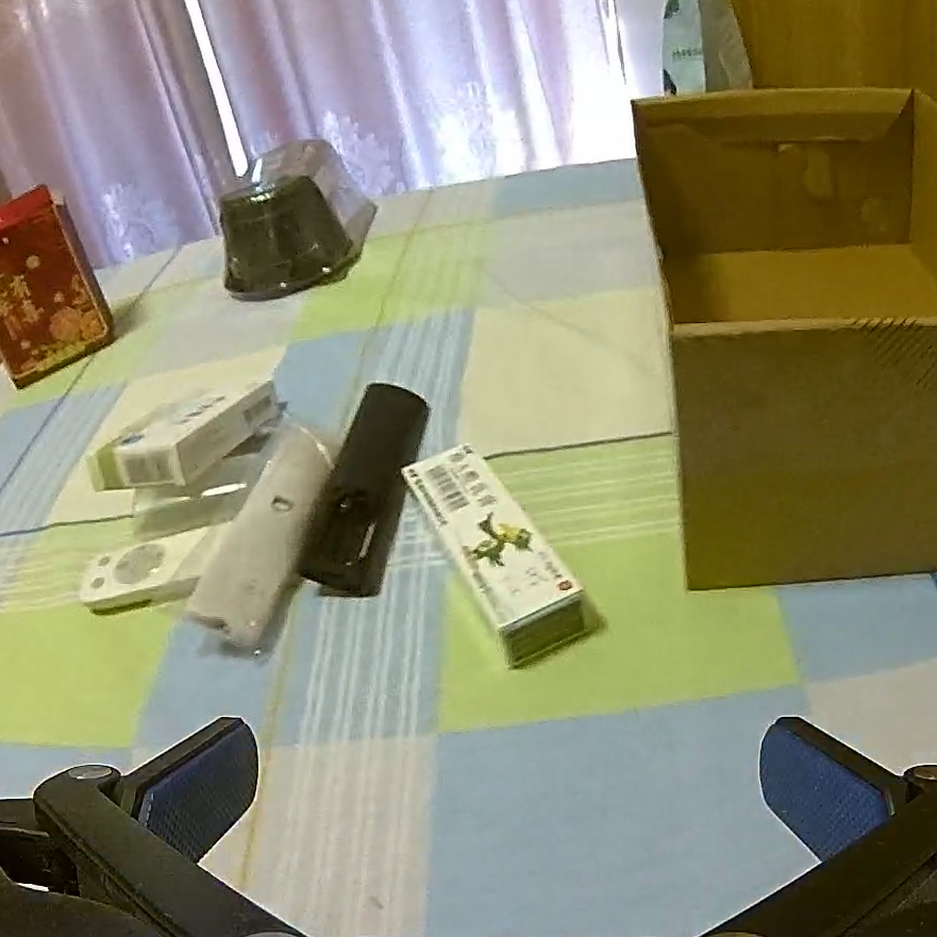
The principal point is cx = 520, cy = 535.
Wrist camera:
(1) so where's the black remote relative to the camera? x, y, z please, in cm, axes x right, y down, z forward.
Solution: (-7.4, -1.5, 40.0)
